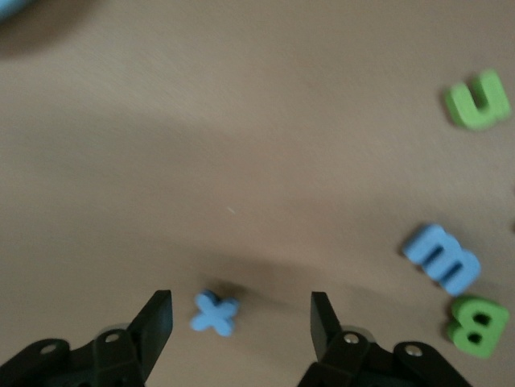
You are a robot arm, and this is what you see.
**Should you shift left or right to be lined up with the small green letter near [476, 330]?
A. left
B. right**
B.

